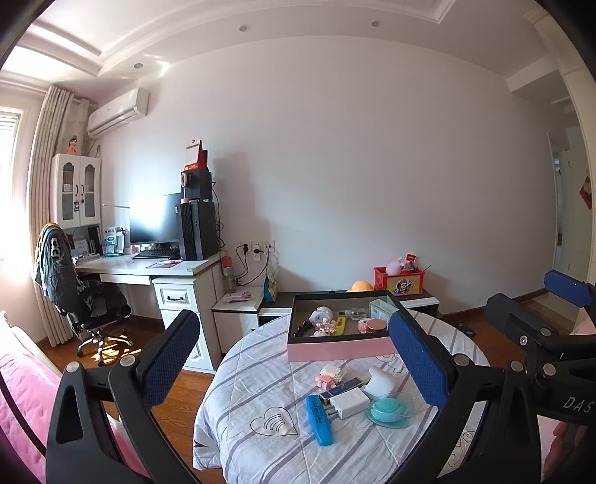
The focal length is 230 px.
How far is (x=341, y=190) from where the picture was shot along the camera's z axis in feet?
5.21

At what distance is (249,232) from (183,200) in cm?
53.6

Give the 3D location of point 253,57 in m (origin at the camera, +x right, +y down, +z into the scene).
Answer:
(-0.342, -1.621, 1.474)

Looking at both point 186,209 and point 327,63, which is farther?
point 327,63

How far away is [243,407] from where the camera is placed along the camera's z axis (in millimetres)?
294

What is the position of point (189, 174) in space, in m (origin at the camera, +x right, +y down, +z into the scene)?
(-0.672, -0.464, 1.343)

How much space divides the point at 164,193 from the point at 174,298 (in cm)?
97.7

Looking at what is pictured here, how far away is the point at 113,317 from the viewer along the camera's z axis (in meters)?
1.30

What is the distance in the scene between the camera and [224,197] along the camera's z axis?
1643mm

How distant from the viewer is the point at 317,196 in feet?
5.26

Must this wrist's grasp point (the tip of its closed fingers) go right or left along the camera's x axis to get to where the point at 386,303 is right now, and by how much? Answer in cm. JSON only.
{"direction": "right", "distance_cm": 23.4}

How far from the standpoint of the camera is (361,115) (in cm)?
150.5

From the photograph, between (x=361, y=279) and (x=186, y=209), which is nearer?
(x=186, y=209)

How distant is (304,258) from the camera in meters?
1.66

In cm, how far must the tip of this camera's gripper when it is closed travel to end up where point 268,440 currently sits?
25.5

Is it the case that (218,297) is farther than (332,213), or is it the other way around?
(332,213)

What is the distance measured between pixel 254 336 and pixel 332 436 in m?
0.34

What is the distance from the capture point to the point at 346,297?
2.107 ft

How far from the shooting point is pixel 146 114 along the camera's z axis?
1.59 metres

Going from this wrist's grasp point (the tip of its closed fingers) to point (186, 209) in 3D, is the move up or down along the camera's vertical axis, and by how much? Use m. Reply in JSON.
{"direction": "up", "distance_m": 0.257}

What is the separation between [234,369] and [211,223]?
1.27m

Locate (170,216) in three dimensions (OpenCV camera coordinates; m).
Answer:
(-0.912, -0.213, 1.527)

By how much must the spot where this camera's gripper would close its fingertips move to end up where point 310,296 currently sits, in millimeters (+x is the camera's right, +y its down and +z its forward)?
(53, 112, 517)

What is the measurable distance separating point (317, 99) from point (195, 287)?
5.191 feet

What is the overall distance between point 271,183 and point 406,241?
3.613 feet

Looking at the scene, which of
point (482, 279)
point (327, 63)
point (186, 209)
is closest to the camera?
point (186, 209)

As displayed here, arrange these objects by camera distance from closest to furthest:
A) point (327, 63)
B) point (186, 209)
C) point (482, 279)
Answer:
point (186, 209), point (327, 63), point (482, 279)
